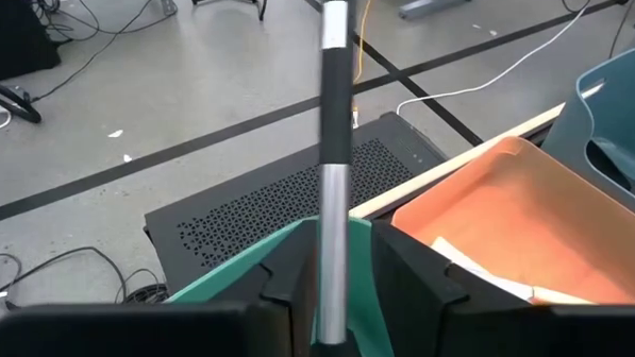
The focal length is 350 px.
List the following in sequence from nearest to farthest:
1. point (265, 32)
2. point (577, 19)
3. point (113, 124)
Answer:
point (113, 124) < point (265, 32) < point (577, 19)

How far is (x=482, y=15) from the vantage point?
2.54 meters

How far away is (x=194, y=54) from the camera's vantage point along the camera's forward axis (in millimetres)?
1942

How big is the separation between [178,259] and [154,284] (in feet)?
2.56

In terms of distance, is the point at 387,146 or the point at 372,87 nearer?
the point at 387,146

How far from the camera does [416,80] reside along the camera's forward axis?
1988 mm

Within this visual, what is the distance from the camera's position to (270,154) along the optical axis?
1.53 meters

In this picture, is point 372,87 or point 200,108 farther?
point 372,87

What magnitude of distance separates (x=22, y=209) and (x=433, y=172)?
153.5cm

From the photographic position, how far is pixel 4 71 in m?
1.68

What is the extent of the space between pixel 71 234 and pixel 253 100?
0.97 metres

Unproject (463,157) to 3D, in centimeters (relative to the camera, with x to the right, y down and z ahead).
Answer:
(17.7, -2.5, 42.0)

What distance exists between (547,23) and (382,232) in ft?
10.34

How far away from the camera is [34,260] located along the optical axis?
1.16 m

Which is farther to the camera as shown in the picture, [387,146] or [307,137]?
[307,137]

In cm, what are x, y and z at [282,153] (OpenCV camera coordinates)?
(-15.7, -11.1, 153.7)

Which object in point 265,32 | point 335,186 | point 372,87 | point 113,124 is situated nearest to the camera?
point 335,186

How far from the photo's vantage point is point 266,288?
0.06 metres

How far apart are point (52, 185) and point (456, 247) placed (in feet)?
5.15

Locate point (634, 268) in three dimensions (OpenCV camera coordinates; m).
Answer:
(0.282, 0.080, 0.307)

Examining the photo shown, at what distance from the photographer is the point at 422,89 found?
1935 millimetres

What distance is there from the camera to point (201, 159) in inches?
58.15

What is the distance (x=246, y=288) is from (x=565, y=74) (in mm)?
2636
